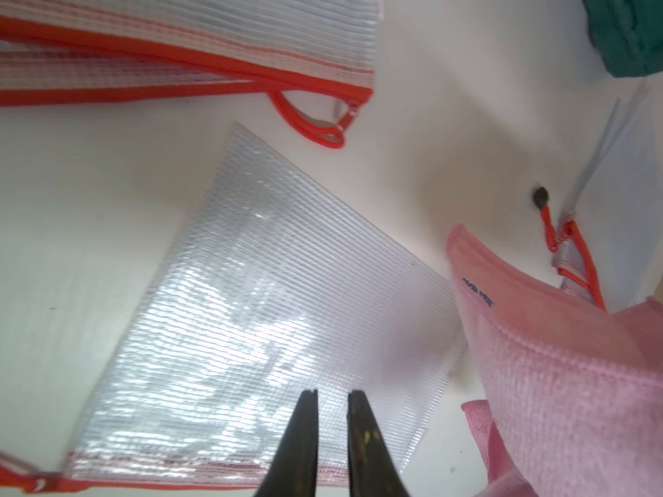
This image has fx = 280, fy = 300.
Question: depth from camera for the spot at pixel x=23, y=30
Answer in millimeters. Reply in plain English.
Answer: The camera sees the spot at pixel x=23, y=30 at a depth of 91 millimeters.

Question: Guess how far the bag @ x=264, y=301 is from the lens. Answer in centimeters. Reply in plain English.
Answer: The bag @ x=264, y=301 is at a depth of 15.5 centimeters.

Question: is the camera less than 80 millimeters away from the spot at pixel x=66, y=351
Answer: Nope

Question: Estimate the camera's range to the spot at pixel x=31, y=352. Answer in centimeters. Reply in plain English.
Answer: Along the camera's viewing axis, the spot at pixel x=31, y=352 is 11.4 centimeters out.

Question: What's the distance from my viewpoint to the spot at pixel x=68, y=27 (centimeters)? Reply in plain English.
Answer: The spot at pixel x=68, y=27 is at a depth of 9.6 centimeters.

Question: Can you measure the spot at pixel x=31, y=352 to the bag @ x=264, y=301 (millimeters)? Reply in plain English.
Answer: Straight-line distance, the spot at pixel x=31, y=352 to the bag @ x=264, y=301: 95 millimeters.

